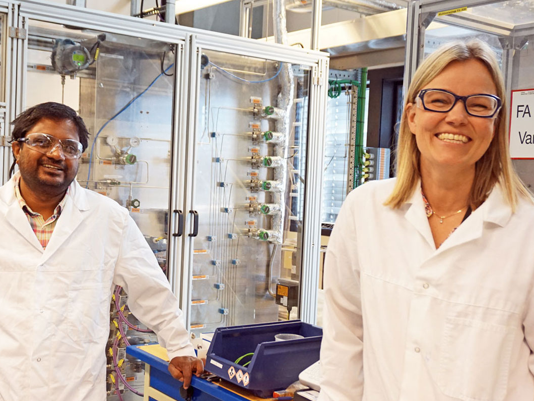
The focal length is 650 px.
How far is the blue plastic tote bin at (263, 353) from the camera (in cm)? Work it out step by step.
Opposite edges: (204, 365), (320, 353)
Real span ~ 34.9 cm
Span in the image = sqrt((320 - 204)**2 + (365 - 353)**2) = 117 px
Depth = focal length * real span / span in the image = 650 * 34.9 / 117 = 193.9 cm
